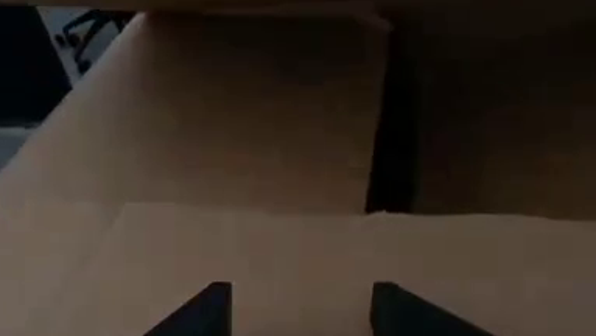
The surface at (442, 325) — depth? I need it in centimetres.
8.1 cm.
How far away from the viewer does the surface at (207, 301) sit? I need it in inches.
3.5 in.
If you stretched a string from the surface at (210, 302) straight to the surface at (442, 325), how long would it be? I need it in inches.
1.6 in.
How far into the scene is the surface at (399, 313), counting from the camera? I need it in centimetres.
9.0 cm.
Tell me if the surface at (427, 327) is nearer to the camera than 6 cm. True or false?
False.
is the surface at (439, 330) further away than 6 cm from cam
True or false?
True.
